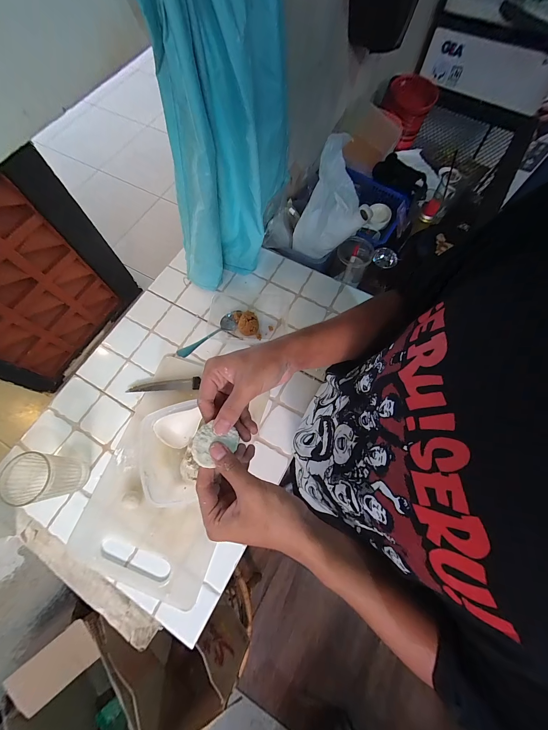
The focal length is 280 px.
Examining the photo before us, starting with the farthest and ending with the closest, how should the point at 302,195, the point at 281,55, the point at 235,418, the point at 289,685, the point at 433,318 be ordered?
1. the point at 289,685
2. the point at 302,195
3. the point at 281,55
4. the point at 235,418
5. the point at 433,318

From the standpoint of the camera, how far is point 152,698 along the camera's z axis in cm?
67.2

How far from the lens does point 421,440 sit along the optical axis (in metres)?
0.226

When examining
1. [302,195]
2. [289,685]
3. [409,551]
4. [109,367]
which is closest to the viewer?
[409,551]

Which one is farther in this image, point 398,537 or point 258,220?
point 258,220

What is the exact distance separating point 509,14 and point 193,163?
2034mm

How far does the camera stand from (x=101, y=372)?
0.610 metres

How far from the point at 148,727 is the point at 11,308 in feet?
4.707

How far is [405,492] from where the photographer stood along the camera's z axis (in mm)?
229

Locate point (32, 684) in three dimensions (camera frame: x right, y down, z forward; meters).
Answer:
(-0.550, 0.729, 0.632)

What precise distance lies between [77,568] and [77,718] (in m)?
0.678

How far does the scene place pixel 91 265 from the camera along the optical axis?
54.31 inches

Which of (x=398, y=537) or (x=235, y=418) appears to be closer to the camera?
(x=398, y=537)

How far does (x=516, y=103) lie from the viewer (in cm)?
136.1

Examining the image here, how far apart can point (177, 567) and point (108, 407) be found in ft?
1.099

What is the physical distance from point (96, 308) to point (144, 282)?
348mm

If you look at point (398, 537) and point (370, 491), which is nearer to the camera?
point (398, 537)

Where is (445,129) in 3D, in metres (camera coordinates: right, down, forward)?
(0.721, -0.994, 1.169)

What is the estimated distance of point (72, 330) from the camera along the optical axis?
4.849 ft

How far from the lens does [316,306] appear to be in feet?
2.165

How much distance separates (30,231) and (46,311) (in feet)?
1.205

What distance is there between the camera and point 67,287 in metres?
1.338

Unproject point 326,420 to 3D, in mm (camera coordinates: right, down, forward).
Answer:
(75, 80, 398)
